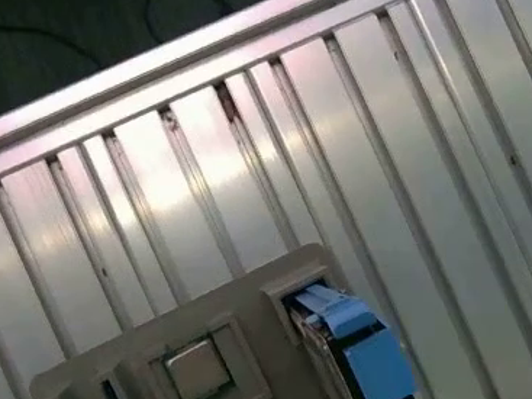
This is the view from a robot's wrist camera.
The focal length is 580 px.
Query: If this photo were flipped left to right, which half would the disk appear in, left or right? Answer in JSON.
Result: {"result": "left"}
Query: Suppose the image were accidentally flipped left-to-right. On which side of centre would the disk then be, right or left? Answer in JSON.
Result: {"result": "left"}
